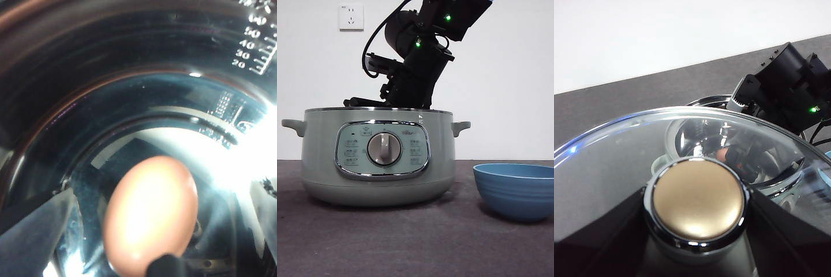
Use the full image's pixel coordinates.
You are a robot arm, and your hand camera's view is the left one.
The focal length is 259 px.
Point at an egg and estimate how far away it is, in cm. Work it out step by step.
Location: (150, 214)
Edges: (105, 216), (197, 216)
Apparent size = 197 - 105 = 92 px
Physical size ≈ 4.1 cm
Depth = focal length * physical size / apparent size = 259 * 4.1 / 92 = 11.5 cm
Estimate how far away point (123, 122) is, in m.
0.178
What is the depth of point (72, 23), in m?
0.114
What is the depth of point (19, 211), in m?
0.094
